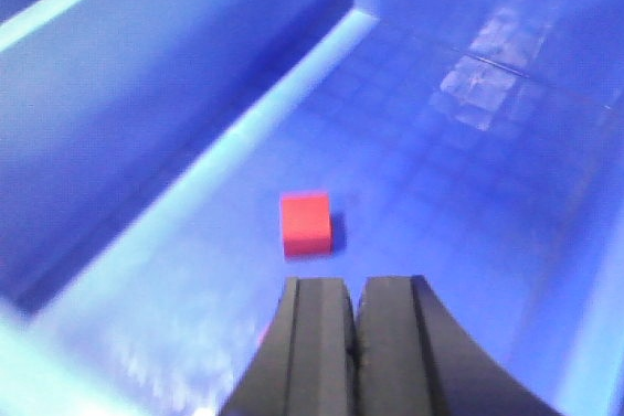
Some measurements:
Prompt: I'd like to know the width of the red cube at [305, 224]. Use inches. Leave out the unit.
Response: 1.5

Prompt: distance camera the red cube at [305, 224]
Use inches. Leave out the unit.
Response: 15.6

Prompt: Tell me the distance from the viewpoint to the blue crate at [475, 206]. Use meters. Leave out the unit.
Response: 0.447

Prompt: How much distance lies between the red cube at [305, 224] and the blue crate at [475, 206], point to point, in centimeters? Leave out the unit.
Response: 14.4

